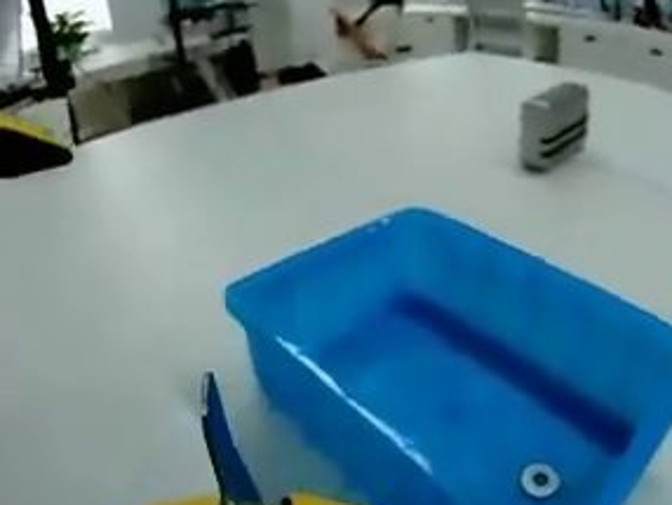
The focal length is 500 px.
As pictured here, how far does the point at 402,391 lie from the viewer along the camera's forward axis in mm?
218

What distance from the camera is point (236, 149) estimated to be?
21.47 inches

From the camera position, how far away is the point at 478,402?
0.686 ft

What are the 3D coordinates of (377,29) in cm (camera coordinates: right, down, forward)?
(22.8, -106.4, 221.8)

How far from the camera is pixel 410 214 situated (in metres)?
0.26

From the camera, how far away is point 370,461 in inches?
6.13

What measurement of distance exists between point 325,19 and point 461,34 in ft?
4.43

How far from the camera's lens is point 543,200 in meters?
0.39

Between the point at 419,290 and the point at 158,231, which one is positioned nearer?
the point at 419,290

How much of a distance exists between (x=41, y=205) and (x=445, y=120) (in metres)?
0.48

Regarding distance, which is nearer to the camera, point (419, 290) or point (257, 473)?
point (257, 473)

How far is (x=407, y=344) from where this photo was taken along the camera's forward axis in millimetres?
245

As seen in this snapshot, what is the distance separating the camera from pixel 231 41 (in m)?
2.10

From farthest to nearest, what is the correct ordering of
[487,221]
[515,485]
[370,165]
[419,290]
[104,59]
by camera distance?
[104,59], [370,165], [487,221], [419,290], [515,485]

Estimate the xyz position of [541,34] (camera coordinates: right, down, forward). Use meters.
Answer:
(1.247, -1.252, 2.538)

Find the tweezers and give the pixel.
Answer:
(226, 466)

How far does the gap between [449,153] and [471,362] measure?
307 millimetres

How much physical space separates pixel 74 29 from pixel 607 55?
10.118 feet
